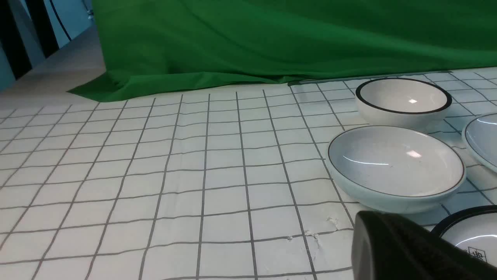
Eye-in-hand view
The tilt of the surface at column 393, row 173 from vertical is 89°.
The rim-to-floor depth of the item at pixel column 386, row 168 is 4.0cm.
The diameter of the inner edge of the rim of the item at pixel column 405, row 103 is 10.3cm.
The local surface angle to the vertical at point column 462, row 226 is 33°.
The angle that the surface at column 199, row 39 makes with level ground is 89°.
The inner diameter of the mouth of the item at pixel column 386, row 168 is 12.3cm.
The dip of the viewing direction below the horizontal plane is 31°.
